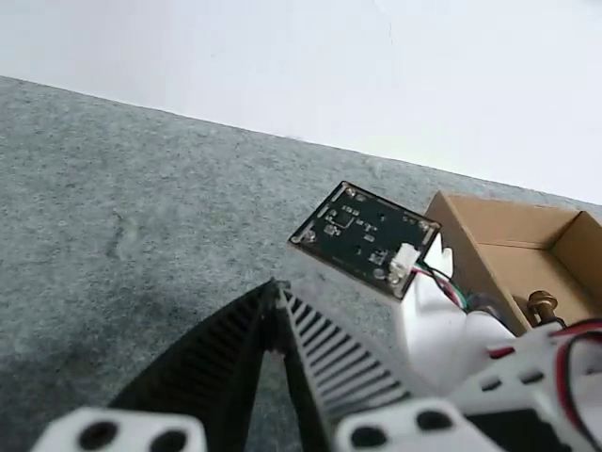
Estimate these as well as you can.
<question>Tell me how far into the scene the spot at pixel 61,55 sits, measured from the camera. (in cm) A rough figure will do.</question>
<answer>41 cm</answer>
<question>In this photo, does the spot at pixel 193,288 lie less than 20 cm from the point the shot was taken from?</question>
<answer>no</answer>
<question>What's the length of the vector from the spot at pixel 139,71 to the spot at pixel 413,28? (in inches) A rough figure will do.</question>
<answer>11 in</answer>
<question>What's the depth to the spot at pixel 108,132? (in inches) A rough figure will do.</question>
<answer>15 in</answer>
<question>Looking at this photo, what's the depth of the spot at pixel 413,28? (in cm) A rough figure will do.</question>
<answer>40 cm</answer>
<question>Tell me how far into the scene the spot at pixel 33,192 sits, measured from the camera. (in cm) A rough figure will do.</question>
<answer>30 cm</answer>
